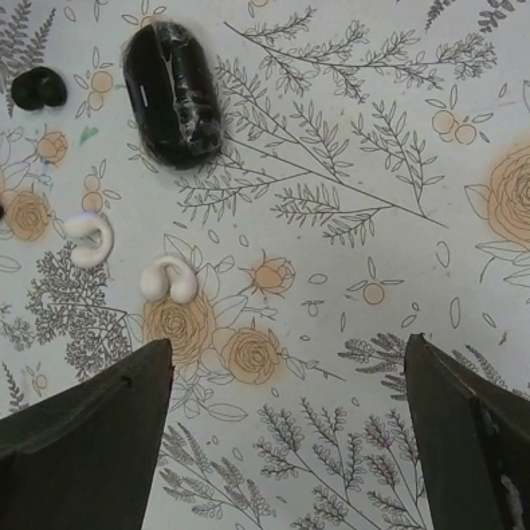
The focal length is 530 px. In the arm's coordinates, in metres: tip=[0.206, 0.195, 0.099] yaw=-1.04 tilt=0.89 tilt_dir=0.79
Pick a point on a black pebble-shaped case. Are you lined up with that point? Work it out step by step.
Black pebble-shaped case: at (168, 77)
Where the gripper would land if it went straight down: (352, 323)
Error right in the image ≈ -0.074 m
Error up in the image ≈ 0.107 m
Image right, in the arm's axes = (cos(yaw), sin(yaw)) = (cos(-1.04), sin(-1.04)) = (0.506, -0.862)
Image up, in the arm's axes = (-sin(yaw), cos(yaw)) = (0.862, 0.506)
Move = error right × image right + error up × image up = -0.074 × (0.506, -0.862) + 0.107 × (0.862, 0.506) = (0.055, 0.118) m
Target = tip + move = (0.206, 0.195) + (0.055, 0.118) = (0.261, 0.313) m
Distance to move = √(0.055² + 0.118²) = 0.130 m
Lined up (within 0.02 m)? 0.130 ≥ 0.02, so no
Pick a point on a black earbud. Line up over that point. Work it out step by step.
Black earbud: at (38, 89)
Where the gripper would land if it went straight down: (352, 323)
Error right in the image ≈ -0.162 m
Error up in the image ≈ 0.118 m
Image right, in the arm's axes = (cos(yaw), sin(yaw)) = (cos(-1.04), sin(-1.04)) = (0.506, -0.862)
Image up, in the arm's axes = (-sin(yaw), cos(yaw)) = (0.862, 0.506)
Move = error right × image right + error up × image up = -0.162 × (0.506, -0.862) + 0.118 × (0.862, 0.506) = (0.020, 0.199) m
Target = tip + move = (0.206, 0.195) + (0.020, 0.199) = (0.226, 0.394) m
Distance to move = √(0.020² + 0.199²) = 0.200 m
Lined up already (within 0.02 m)? 0.200 ≥ 0.02, so no
